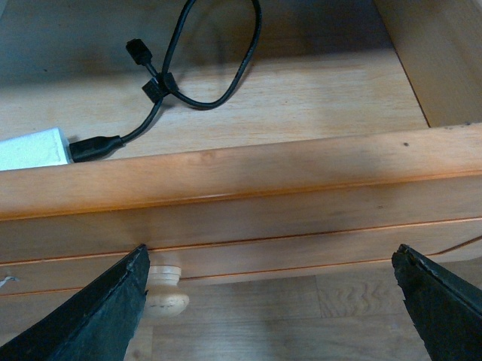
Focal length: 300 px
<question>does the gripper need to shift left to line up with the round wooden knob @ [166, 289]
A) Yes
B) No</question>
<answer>A</answer>
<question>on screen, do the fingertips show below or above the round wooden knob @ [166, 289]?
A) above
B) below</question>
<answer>A</answer>
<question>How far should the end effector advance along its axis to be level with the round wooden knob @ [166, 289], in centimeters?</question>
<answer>0.8 cm</answer>
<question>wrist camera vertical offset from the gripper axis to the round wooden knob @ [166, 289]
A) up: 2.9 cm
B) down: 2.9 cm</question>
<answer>B</answer>
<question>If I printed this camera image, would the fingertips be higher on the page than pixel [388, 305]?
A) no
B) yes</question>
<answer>B</answer>
